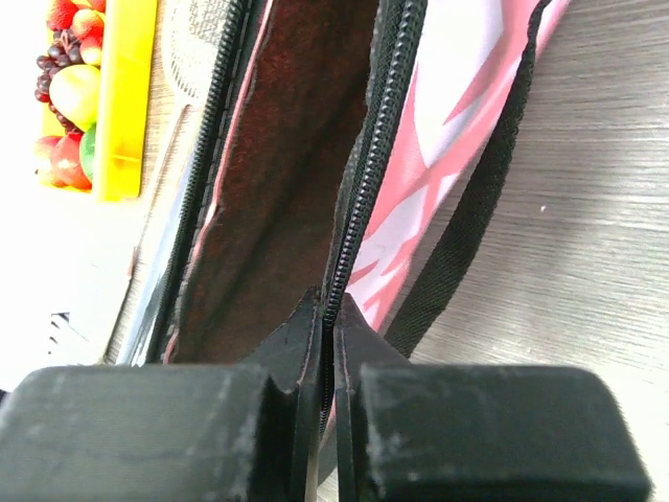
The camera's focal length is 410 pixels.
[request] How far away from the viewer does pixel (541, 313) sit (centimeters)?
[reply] about 24 cm
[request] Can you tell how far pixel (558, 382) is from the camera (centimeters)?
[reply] about 3 cm
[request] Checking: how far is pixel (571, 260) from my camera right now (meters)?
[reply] about 0.23 m
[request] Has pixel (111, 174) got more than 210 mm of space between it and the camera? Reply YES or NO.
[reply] YES
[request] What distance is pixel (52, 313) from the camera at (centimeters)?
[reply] about 77 cm
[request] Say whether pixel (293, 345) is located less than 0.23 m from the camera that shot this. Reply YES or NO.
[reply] YES
